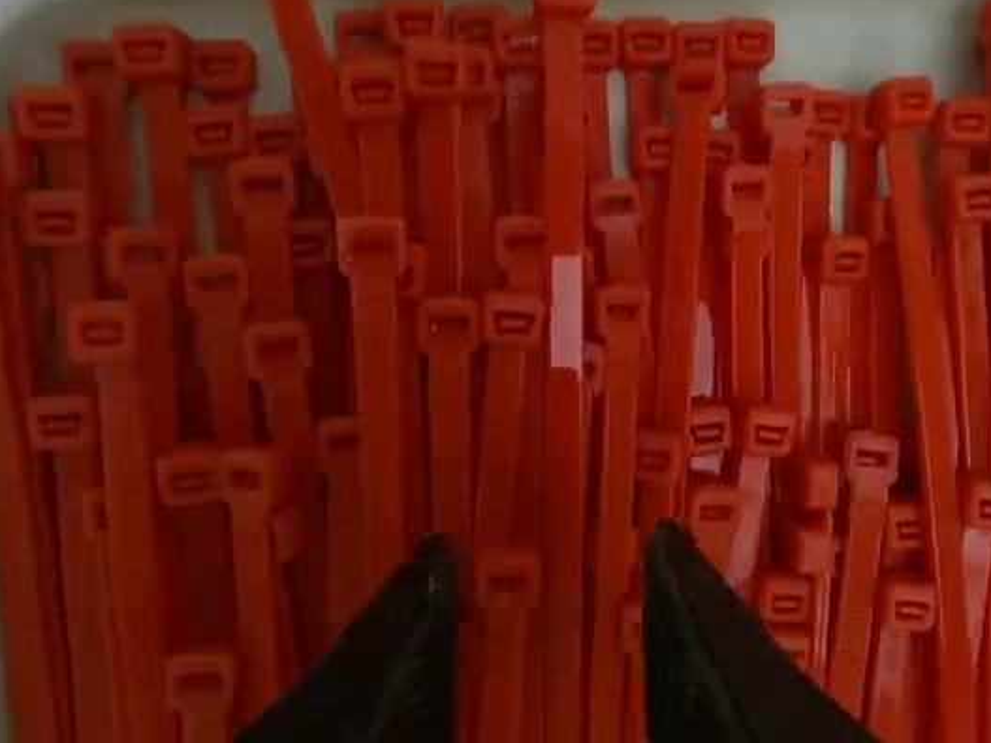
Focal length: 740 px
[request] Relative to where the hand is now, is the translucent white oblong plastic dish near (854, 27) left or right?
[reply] right
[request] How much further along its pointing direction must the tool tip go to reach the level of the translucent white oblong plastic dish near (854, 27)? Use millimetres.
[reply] ~70mm
